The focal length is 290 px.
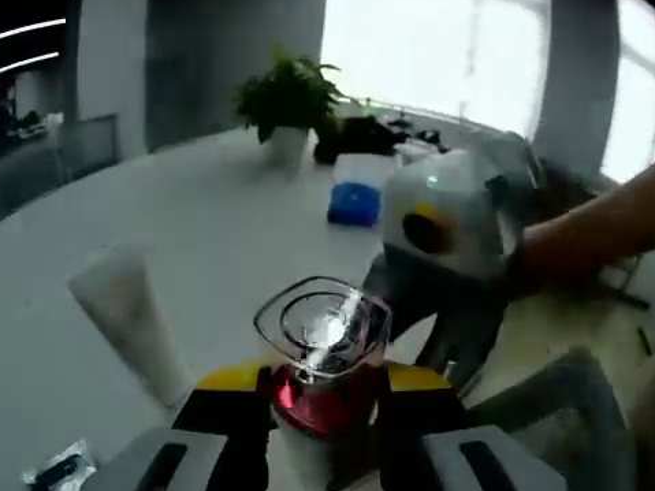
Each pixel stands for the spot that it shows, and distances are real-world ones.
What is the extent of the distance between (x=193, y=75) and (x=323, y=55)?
1.39 metres

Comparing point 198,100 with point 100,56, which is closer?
point 100,56

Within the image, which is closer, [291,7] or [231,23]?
[291,7]

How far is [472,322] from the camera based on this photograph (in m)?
0.14

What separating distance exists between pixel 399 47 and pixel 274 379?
7.617 ft

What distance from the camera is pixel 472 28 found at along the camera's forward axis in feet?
4.66

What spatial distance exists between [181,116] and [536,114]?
329.4cm

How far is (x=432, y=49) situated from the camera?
1656 mm

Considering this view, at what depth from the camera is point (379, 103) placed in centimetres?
203.7

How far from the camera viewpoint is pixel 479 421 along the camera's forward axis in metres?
0.21

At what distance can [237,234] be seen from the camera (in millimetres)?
518

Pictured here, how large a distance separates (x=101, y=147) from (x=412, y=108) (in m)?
2.16

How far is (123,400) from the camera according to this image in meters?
0.22

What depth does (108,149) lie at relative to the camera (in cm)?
134.3

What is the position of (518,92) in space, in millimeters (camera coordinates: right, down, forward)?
(1367, -1063, 1500)

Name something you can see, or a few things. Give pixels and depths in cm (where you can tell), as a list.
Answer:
- white table [230, 219]: 56.1 cm
- small dark sachet [52, 486]
- blue-and-white box [360, 189]: 57.4 cm
- white tube [127, 315]: 15.1 cm
- potted plant [287, 103]: 77.2 cm

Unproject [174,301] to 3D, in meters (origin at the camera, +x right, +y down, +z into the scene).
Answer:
(-0.212, 0.079, 0.357)

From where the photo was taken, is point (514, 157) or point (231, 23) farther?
point (231, 23)
